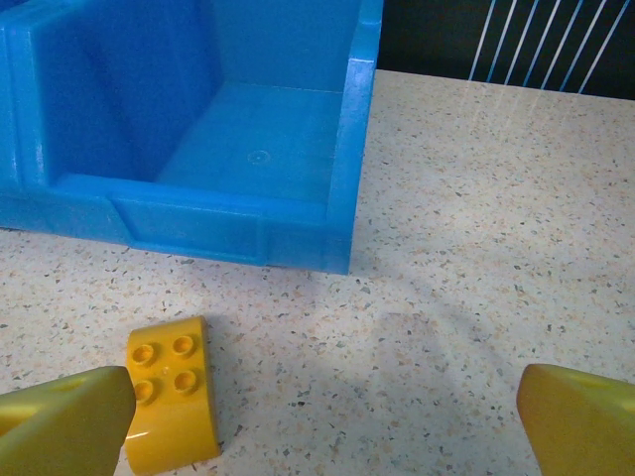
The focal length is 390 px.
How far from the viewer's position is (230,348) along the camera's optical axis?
0.185 metres

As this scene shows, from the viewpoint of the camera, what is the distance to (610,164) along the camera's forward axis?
29.5 centimetres

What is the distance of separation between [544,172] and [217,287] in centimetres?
24.7

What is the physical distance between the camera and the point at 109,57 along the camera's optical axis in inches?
8.17

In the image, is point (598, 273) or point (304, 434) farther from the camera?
point (598, 273)

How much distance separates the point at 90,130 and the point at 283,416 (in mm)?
169

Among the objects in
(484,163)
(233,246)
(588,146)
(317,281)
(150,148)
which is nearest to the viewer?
(233,246)

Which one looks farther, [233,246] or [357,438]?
[233,246]

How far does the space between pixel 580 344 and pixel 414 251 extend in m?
0.095

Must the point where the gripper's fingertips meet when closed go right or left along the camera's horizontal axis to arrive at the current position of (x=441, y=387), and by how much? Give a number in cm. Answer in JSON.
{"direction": "right", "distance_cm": 5.4}

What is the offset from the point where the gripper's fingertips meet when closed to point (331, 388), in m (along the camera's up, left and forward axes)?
(-0.031, -0.004, 0.080)

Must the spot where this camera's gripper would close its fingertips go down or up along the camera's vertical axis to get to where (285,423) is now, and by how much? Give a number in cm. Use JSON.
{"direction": "down", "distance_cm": 4.2}

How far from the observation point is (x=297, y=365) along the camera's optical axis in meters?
0.180

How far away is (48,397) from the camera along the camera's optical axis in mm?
74

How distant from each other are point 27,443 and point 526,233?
0.836 ft

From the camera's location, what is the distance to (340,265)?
182 millimetres

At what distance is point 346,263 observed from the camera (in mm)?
180

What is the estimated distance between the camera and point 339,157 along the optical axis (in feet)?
0.510

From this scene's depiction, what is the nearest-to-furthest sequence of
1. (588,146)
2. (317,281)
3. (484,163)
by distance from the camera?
(317,281)
(484,163)
(588,146)

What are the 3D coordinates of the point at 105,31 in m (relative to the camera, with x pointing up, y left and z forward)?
(0.111, 0.112, 0.202)

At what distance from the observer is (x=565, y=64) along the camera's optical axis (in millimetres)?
383

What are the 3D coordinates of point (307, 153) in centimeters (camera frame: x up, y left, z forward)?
(6.6, 0.9, 28.7)

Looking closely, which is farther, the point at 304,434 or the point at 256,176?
the point at 256,176

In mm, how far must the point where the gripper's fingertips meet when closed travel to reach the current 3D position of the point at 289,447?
80

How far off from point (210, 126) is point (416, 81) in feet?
0.684

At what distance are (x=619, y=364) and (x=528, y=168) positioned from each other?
0.156 metres

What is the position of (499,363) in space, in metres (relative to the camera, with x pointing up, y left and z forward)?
(-0.057, -0.085, 0.182)
